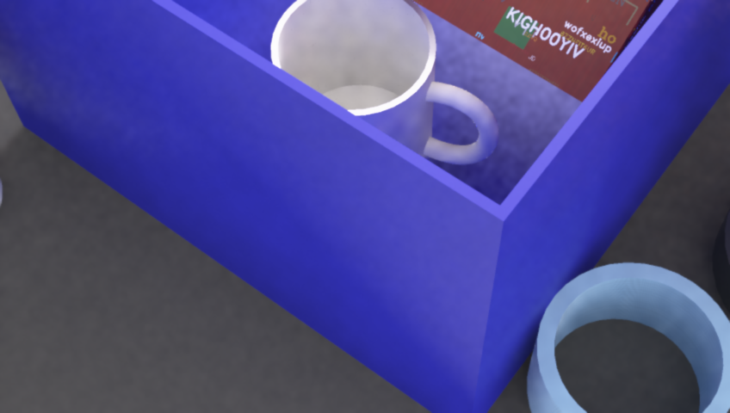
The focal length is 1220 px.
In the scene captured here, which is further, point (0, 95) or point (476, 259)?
point (0, 95)

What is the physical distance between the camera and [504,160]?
0.66 meters

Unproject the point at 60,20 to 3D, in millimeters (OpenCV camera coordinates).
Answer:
(-128, -79, 514)

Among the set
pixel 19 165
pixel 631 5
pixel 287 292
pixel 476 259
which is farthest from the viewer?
pixel 19 165

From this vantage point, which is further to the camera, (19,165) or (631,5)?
(19,165)

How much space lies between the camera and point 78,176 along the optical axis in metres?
0.66

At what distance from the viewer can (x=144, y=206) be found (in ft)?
2.11

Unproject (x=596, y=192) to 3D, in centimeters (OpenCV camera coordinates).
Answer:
(9.7, -0.6, 51.0)

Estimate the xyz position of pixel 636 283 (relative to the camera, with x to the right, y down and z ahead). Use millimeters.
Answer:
(128, 36, 576)

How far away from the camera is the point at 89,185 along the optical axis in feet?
2.16

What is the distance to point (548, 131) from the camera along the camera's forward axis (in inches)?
26.13

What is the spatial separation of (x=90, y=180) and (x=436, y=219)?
11.51 inches

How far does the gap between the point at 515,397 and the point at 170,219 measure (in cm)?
19.7

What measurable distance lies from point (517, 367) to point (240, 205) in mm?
161

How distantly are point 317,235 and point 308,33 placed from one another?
15.0cm

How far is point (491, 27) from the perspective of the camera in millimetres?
570

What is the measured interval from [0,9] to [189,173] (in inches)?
4.47

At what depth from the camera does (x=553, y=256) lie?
1.667 ft

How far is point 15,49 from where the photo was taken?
1.911 ft

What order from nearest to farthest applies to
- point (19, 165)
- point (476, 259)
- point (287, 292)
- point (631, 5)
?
point (476, 259) → point (631, 5) → point (287, 292) → point (19, 165)

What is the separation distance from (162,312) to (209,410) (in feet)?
0.19

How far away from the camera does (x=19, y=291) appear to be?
2.059ft

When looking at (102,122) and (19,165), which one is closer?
(102,122)
